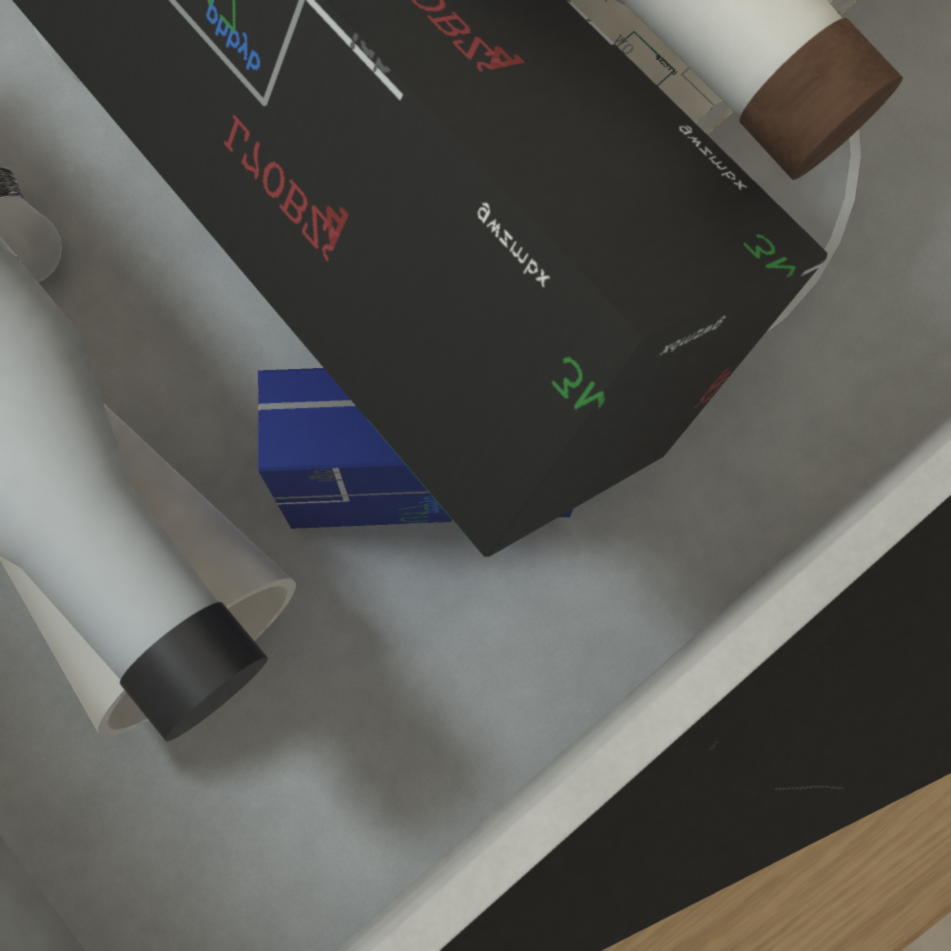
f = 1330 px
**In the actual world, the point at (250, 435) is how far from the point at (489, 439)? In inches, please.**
Around 6.0in

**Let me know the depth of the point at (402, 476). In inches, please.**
Around 13.8in

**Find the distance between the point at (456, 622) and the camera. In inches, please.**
Around 15.7in

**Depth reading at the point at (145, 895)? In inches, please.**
Around 14.9in

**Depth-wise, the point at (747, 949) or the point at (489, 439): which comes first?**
The point at (489, 439)

